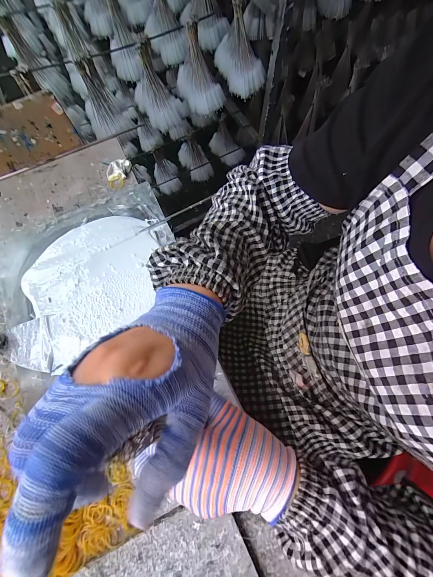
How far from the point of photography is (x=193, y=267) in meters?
0.224

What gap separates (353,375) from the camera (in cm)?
30.8

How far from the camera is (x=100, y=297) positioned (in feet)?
1.507

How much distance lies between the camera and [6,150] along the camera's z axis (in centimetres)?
50.8

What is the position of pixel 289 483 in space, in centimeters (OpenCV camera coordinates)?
(6.3, 17.0, 22.0)

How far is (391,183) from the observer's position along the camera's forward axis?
0.206 metres

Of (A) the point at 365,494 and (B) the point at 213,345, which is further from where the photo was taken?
(A) the point at 365,494

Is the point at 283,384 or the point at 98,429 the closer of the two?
the point at 98,429

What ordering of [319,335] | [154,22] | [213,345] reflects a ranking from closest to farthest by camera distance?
1. [213,345]
2. [319,335]
3. [154,22]

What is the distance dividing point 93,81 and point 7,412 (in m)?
0.751

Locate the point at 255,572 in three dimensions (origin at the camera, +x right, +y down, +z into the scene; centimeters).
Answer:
(5.1, 37.7, 33.6)

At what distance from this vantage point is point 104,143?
55.5 cm

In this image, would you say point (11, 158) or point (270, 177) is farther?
point (11, 158)

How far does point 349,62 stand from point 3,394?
1.676m

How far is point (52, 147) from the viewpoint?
1.763 ft

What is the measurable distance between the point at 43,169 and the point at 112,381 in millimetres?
613

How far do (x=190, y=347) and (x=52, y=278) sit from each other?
1.375 ft

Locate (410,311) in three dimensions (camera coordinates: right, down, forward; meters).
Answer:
(0.163, 0.020, 0.213)

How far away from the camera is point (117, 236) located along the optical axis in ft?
1.606

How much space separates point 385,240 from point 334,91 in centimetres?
136.4

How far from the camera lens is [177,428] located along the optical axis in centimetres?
15.3

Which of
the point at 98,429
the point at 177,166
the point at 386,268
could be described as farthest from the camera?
the point at 177,166

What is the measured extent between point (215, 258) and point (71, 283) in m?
0.361
